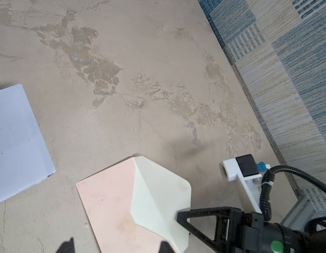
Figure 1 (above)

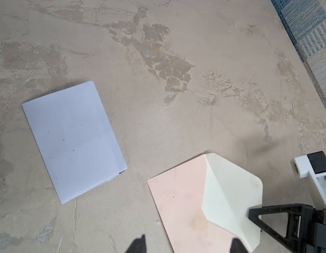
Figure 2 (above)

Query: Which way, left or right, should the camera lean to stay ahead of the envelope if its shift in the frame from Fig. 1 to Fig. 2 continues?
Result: Right
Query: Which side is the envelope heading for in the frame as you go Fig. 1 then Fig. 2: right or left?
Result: Right
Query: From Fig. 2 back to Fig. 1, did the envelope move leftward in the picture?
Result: Yes
